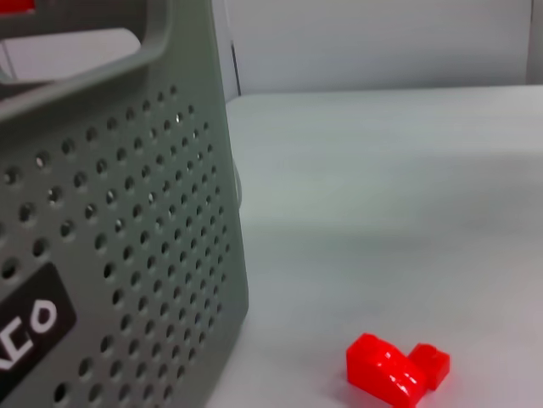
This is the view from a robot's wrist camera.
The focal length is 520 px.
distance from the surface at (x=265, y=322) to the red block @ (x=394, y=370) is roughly 8.6 cm
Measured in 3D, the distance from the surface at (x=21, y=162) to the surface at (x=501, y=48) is 66.8 cm.
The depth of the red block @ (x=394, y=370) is 22.6 cm.
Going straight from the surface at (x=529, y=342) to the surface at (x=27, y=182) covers 23.3 cm.
